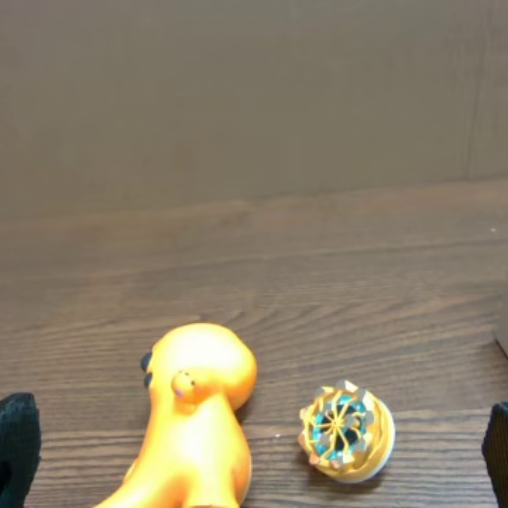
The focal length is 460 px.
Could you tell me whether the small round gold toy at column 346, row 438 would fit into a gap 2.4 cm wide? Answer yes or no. no
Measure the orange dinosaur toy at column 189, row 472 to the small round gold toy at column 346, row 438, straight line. 8.8 cm
